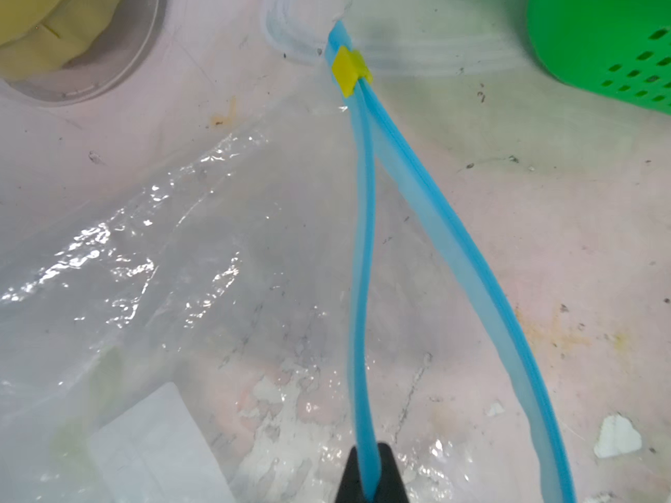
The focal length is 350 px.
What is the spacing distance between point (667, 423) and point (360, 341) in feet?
0.47

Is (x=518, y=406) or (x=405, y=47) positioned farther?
(x=405, y=47)

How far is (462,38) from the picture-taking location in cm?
17.0

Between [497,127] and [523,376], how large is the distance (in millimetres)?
112

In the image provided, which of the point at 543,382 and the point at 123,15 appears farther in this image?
the point at 123,15

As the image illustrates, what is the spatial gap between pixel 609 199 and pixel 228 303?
189 millimetres

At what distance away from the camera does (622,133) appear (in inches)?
6.10

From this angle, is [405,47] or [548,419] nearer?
[548,419]

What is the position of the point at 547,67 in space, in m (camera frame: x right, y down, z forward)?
(0.099, -0.080, 0.152)

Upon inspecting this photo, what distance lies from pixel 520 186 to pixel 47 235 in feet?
0.78

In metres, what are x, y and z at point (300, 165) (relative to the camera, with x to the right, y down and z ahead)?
(-0.017, -0.040, 0.177)

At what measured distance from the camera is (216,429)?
17.2 centimetres

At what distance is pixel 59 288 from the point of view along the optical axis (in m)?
0.19

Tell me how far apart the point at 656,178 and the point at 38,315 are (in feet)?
1.01

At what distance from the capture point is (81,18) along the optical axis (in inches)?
6.19

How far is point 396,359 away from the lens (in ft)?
0.53

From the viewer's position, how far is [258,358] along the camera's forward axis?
17.2cm

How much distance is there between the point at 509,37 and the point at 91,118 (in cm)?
21.8

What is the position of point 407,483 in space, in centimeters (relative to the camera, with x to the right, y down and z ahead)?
(3.3, 9.8, 15.6)

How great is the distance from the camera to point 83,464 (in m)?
0.18

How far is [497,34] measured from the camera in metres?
0.17
